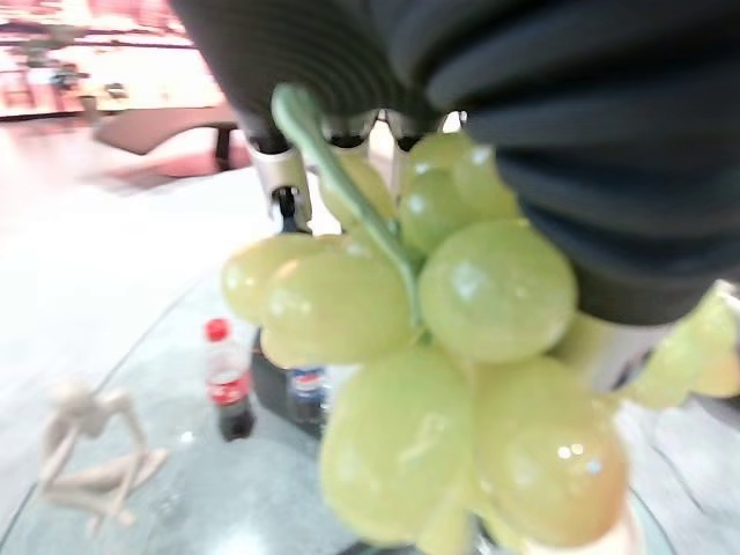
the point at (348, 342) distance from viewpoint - 3.0 inches
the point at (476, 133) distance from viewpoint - 2.5 inches
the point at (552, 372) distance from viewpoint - 2.9 inches
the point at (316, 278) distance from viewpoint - 3.1 inches
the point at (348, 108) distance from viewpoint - 3.4 inches
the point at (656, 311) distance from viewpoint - 2.4 inches
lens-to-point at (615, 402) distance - 3.1 inches
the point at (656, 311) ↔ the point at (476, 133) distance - 1.7 inches
